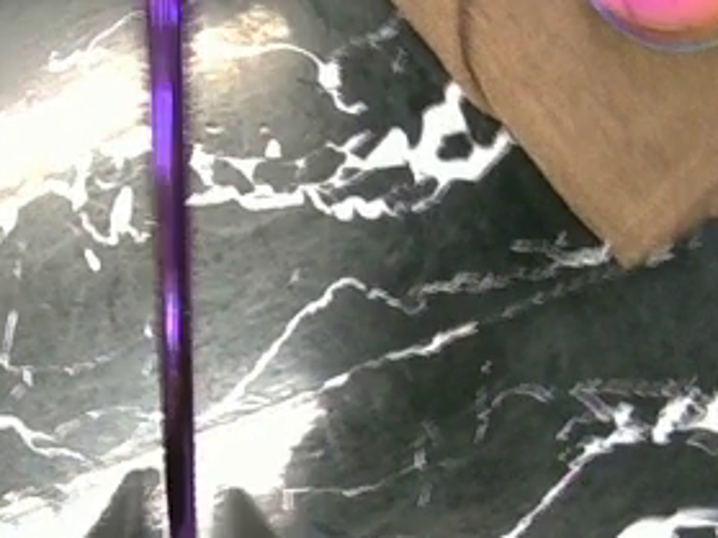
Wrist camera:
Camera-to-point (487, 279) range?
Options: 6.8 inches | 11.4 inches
11.4 inches
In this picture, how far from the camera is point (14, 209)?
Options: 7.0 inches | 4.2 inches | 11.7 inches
11.7 inches
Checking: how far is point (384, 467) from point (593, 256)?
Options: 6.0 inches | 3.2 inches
3.2 inches
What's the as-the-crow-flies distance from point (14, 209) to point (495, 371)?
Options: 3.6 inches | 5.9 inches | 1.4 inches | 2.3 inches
5.9 inches
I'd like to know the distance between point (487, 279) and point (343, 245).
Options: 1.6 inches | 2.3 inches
1.6 inches
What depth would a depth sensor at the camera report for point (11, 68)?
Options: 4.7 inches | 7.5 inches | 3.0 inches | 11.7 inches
11.7 inches
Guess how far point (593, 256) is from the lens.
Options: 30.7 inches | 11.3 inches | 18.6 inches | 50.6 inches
11.3 inches
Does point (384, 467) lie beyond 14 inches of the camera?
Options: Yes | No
No
